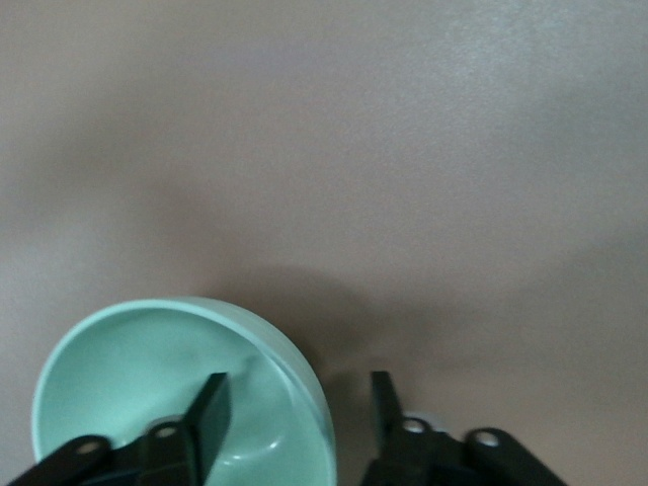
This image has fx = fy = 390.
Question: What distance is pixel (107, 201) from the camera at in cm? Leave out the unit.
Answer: 21.1

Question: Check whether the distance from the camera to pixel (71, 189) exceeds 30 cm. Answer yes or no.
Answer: no

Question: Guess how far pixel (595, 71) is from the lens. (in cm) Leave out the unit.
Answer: 16.2

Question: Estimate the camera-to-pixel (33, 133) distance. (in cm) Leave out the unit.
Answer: 21.3

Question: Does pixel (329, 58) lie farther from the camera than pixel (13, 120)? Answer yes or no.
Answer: no

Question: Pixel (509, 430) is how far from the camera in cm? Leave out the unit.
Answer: 19.2

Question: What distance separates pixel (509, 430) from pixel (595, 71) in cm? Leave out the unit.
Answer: 16.8

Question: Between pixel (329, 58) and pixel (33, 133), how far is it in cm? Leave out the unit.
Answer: 16.7

